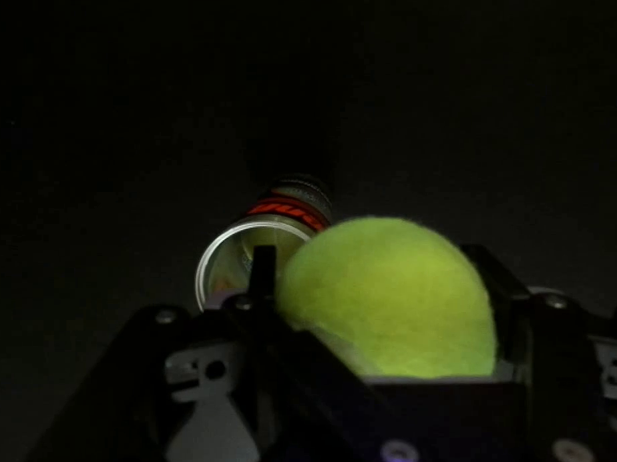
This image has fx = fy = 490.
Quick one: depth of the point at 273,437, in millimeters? Estimated at 99 millimeters.
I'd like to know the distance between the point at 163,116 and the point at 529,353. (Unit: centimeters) About 42.1 centimeters.
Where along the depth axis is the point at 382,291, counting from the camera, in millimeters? That's 133 millimeters.
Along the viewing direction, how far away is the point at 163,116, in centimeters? The point at 163,116 sits about 45.9 centimeters away.
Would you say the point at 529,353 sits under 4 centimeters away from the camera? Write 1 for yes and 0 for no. 0
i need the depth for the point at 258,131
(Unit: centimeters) It's 45.7 centimeters away.
